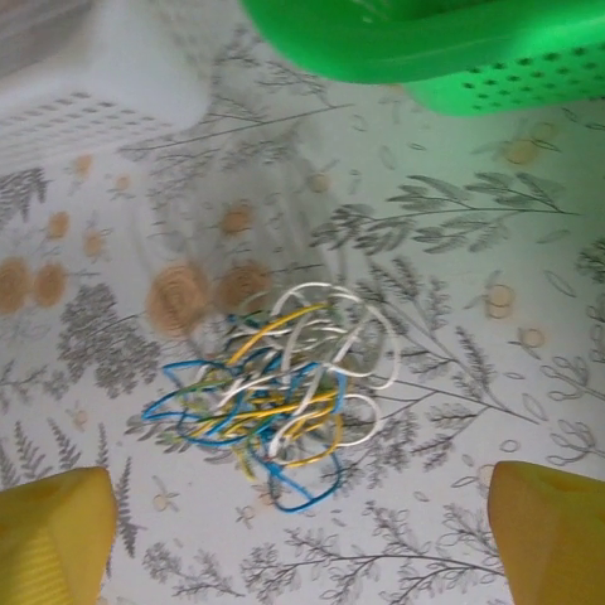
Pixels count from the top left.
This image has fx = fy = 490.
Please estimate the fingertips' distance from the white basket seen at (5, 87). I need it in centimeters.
18.3 cm.
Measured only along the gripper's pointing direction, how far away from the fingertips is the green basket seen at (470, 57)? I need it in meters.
0.062 m.
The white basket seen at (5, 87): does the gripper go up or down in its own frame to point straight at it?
Up.
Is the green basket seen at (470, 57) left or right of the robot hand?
Right.
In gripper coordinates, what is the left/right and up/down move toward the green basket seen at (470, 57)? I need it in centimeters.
Right 4.2 cm; up 7.5 cm.
